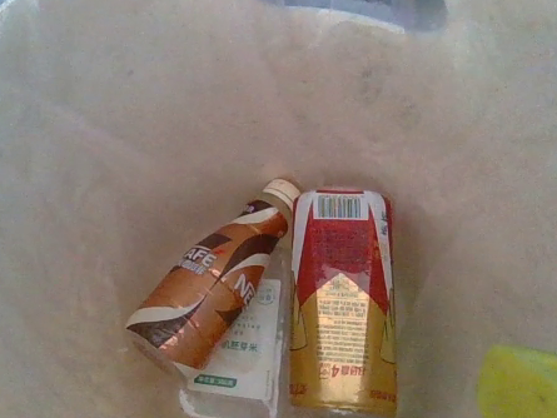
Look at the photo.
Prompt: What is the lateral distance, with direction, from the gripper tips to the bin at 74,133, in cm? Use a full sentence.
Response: To line the gripper up with the bin at 74,133, it needs to move 8 cm to the left.

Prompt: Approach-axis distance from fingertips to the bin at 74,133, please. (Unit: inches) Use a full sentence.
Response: The fingertips would come level with the bin at 74,133 after a forward move of 7 in.

